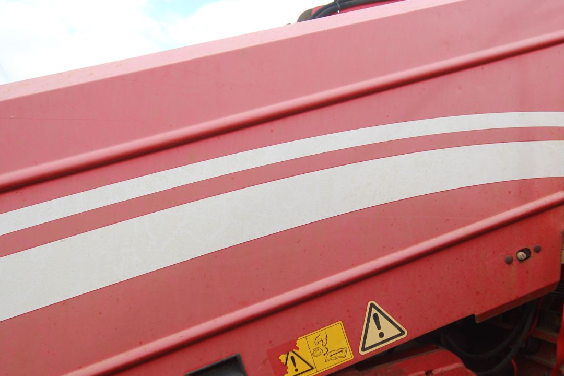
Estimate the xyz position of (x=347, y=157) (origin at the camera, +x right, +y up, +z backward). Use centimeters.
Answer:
(19, 9, -165)

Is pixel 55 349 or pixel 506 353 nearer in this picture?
pixel 55 349

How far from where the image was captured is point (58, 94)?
1.55 m

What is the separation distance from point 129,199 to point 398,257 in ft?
2.55

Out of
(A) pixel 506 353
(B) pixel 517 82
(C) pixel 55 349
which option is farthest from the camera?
(A) pixel 506 353

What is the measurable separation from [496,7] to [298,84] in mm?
711

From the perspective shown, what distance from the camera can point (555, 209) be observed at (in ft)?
5.95

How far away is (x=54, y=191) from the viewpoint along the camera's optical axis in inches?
59.3

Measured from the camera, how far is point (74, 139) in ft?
5.03

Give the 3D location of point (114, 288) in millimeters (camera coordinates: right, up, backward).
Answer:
(-430, -261, -1513)

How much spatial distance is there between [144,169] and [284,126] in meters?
0.40

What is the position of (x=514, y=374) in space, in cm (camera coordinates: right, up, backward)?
(89, -71, -207)

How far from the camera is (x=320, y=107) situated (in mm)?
1646

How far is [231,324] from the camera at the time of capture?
155cm

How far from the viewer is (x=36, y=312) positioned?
148cm

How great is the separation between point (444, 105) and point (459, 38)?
0.72ft

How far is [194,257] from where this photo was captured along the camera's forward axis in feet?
5.09

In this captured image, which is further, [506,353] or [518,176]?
[506,353]

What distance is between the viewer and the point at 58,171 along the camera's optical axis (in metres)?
1.51

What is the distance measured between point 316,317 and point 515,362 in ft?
3.16

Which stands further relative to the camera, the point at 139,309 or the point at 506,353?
the point at 506,353

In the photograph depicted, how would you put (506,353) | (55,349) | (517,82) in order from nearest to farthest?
(55,349) → (517,82) → (506,353)

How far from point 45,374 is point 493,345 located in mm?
1614
